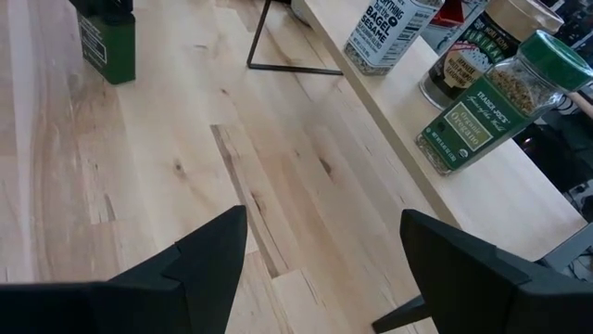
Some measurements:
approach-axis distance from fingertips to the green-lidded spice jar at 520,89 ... 4.0 inches.
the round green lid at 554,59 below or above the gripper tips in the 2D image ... Above.
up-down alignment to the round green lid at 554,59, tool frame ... 2.1 inches up.
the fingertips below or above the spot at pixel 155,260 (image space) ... Above.
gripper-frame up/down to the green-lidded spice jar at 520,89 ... 1.4 inches up.
